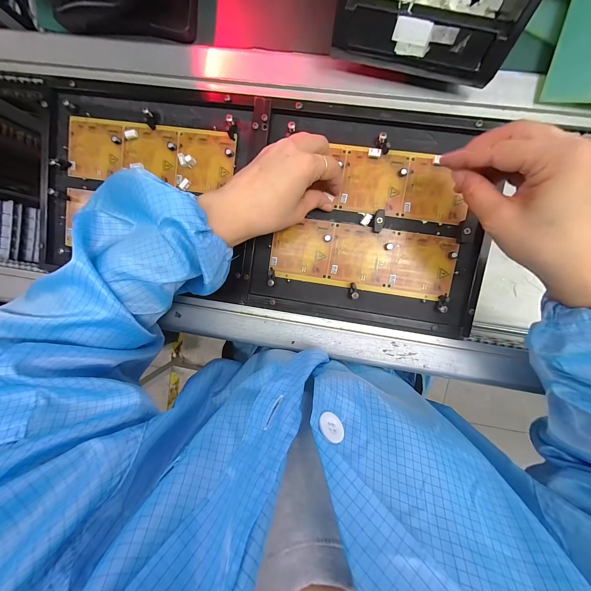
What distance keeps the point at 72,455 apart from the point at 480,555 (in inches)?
9.46

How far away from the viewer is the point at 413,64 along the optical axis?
9.33 inches

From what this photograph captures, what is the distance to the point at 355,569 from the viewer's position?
0.378 ft

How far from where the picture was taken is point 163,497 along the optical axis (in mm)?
141

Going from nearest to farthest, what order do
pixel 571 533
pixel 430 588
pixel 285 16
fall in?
pixel 430 588 < pixel 571 533 < pixel 285 16

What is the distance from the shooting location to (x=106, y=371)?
9.01 inches

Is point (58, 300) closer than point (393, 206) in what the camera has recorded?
Yes

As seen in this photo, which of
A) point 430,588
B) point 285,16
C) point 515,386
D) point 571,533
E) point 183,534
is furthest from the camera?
point 285,16

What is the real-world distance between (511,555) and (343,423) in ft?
0.366

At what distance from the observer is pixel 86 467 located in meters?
0.149

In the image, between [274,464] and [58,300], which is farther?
[58,300]

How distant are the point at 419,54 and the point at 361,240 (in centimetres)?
17.4

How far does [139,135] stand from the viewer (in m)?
0.298

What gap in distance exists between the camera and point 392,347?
0.295 meters

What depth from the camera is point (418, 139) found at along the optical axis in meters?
0.281

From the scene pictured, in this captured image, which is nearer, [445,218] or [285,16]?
[445,218]

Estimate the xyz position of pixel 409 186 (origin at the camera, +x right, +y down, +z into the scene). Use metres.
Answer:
(0.130, -0.124, 0.282)

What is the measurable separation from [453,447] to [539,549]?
5.8 centimetres

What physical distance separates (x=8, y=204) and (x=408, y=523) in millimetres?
730

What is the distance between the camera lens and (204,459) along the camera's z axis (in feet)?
0.535

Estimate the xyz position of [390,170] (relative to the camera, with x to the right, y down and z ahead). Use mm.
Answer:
(107, -141, 281)

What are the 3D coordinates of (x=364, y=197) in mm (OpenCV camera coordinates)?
(80, -113, 287)

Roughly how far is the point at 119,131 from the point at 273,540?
1.376ft
